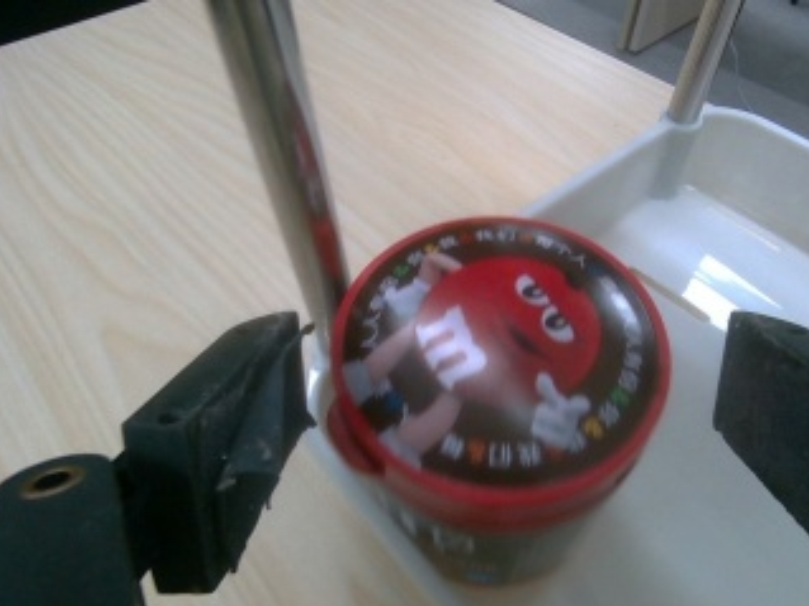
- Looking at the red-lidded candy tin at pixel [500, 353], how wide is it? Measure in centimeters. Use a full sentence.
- A grasp on the red-lidded candy tin at pixel [500, 353] requires a jaw opening of about 6.5 centimeters.
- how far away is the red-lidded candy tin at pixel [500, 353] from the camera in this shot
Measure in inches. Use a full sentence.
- The range from the camera to the red-lidded candy tin at pixel [500, 353] is 4.0 inches.
